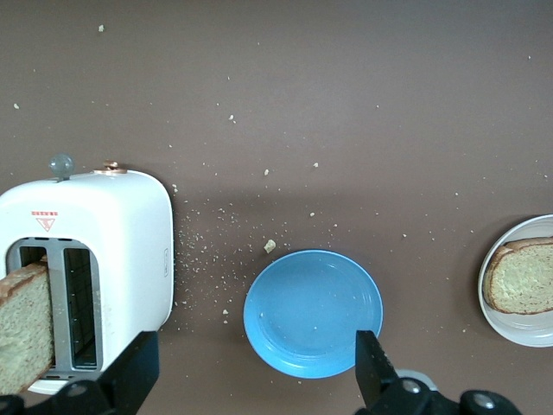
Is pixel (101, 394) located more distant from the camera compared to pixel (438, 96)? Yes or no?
No.
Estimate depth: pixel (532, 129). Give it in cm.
~45.4 centimeters.
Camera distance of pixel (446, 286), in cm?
~49.6 centimeters.
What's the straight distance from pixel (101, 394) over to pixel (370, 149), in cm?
~42.3 centimeters.
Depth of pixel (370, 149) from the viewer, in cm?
~45.9 centimeters.
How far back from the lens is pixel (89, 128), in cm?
~45.0 centimeters.
